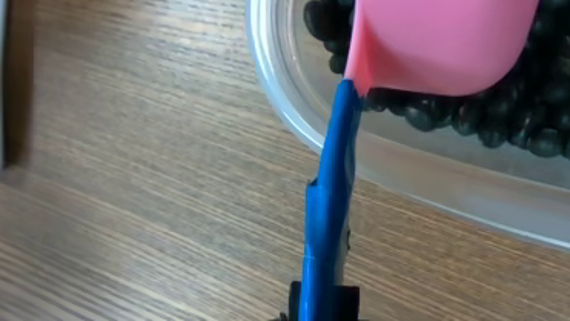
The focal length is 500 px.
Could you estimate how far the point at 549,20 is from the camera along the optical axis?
13.4 centimetres

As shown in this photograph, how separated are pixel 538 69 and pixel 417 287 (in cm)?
9.4

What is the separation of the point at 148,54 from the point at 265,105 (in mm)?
63

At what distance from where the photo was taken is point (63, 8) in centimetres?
24.9

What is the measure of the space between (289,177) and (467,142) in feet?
0.271

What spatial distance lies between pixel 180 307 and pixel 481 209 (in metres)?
0.169

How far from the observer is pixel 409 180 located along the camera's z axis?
0.379 ft

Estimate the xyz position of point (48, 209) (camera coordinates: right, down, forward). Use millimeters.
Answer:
(-123, 26, 269)

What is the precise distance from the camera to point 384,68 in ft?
0.394

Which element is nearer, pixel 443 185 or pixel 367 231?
pixel 443 185

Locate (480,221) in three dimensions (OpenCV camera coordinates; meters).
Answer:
(0.045, 0.014, 0.111)

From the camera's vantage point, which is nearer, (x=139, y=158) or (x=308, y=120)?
(x=308, y=120)

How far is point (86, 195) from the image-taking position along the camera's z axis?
25.6 cm

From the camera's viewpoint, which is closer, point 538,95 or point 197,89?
point 538,95

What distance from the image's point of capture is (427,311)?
0.187 meters

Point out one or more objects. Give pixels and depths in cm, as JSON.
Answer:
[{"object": "tub", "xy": [530, 220], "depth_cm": 10.5}]

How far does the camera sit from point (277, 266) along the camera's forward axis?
0.699ft

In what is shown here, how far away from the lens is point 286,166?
0.206 metres
